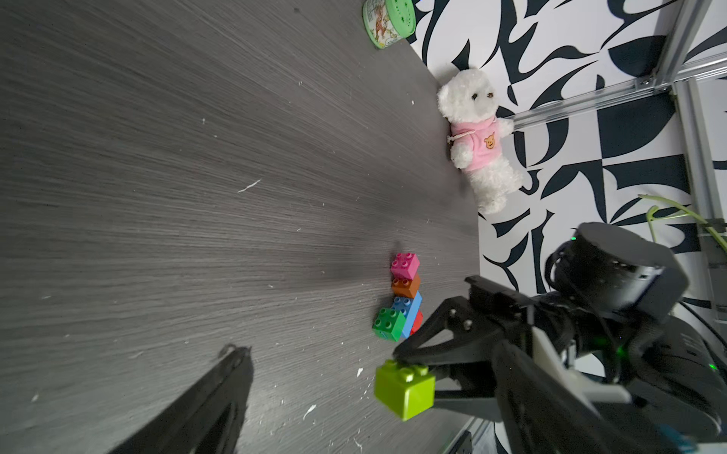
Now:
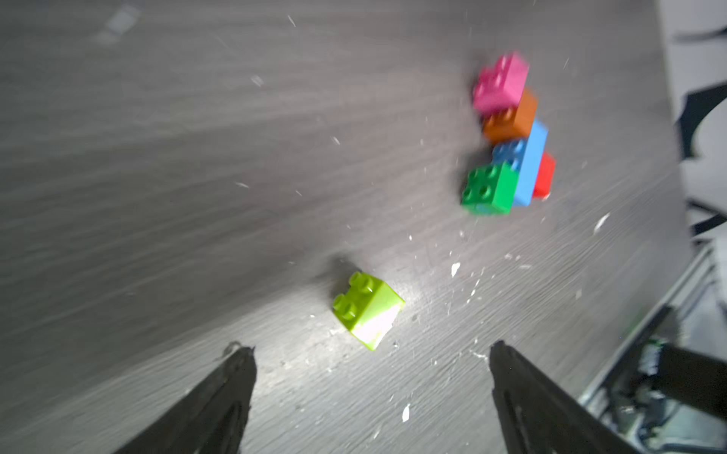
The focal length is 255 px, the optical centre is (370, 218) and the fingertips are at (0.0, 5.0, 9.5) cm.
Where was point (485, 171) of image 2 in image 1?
[390, 312]
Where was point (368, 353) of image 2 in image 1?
[296, 425]
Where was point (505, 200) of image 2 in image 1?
[397, 333]
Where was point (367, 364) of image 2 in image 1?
[293, 434]
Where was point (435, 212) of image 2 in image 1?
[358, 329]
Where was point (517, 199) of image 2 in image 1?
[403, 334]
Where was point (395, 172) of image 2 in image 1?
[345, 298]
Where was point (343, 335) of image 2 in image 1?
[287, 406]
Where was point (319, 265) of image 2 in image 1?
[290, 350]
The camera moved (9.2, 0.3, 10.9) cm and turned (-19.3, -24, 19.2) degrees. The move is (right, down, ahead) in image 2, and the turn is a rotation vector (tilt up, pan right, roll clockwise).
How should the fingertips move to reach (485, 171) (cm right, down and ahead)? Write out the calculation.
Same point in image 1: (390, 312)
Lens distortion: small
With the camera's turn undone = (390, 312) rotated by (19.3, 24, -19.2) degrees = (522, 198)
Parallax in x = 522 - 485 = 37 px
Pixels from centre = 522 - 370 = 152 px
Depth = (focal length × move right - pixels from centre × move ahead) / parallax = (255 × 9.2 - 152 × 10.9) / 37 = (2346 - 1656.8) / 37 = 689.2 / 37 = 18.6 cm
Right of the camera ≈ 8.4 cm
Down from the camera ≈ -3.2 cm
From the fingertips = (right, down, depth) - fingertips = (8.4, -3.2, 18.6) - (0.0, 5.0, 9.5) = (8.4, -8.2, 9.1) cm
Would the fingertips close on that exact spot? no
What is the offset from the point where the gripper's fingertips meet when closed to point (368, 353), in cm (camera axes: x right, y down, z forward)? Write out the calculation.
Same point in image 1: (296, 425)
Lens distortion: small
With the camera's turn undone = (296, 425) rotated by (19.3, 24, -19.2) degrees = (455, 306)
Parallax in x = 455 - 368 = 87 px
Pixels from centre = 455 - 370 = 85 px
Depth = (focal length × move right - pixels from centre × move ahead) / parallax = (255 × 9.2 - 85 × 10.9) / 87 = (2346 - 926.5) / 87 = 1419.5 / 87 = 16.3 cm
Right of the camera ≈ -0.1 cm
Down from the camera ≈ 8.1 cm
From the fingertips = (right, down, depth) - fingertips = (-0.1, 8.1, 16.3) - (0.0, 5.0, 9.5) = (-0.1, 3.1, 6.8) cm
Would the fingertips close on that exact spot? no
